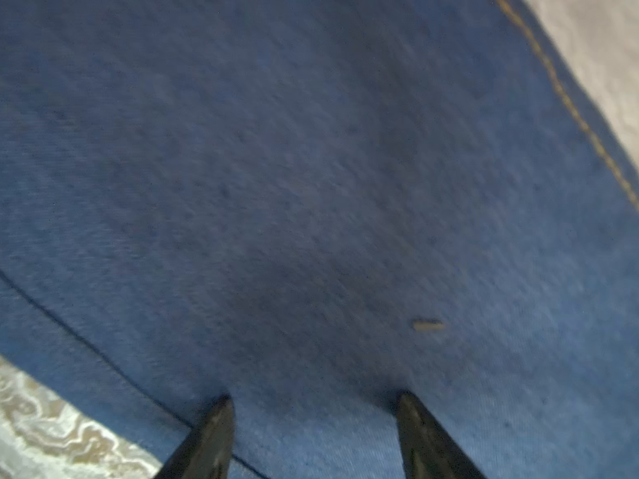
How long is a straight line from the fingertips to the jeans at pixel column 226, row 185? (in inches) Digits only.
2.9
